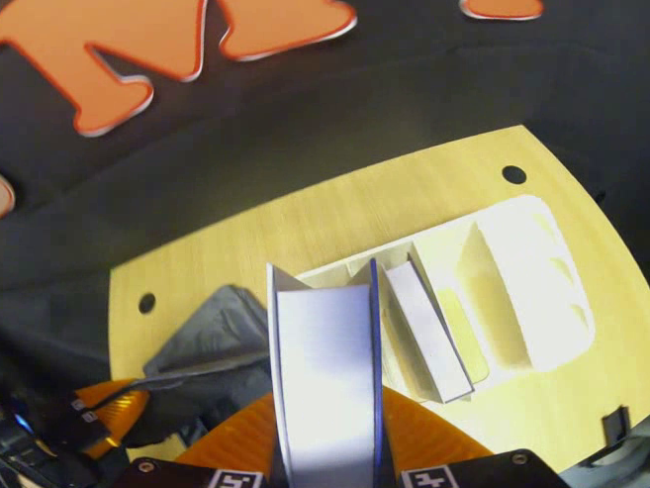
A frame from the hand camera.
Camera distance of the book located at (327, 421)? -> Around 9.1 centimeters.
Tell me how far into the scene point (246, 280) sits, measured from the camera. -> Around 65.1 centimeters.
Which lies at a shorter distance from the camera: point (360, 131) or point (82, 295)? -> Point (360, 131).
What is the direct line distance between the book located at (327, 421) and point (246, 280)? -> Around 58.4 centimeters.
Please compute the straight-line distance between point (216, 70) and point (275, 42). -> Around 9.0 centimeters.
